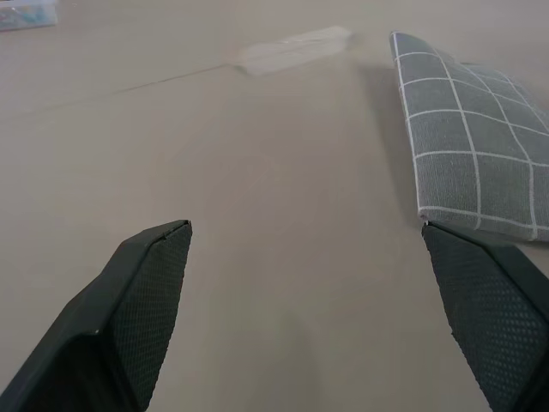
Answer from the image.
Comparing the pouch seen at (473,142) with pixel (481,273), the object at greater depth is the pouch seen at (473,142).
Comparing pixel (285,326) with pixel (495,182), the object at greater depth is pixel (495,182).
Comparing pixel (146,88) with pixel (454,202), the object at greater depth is pixel (146,88).
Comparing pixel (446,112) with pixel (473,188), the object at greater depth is pixel (446,112).
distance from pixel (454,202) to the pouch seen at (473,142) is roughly 5.0 cm
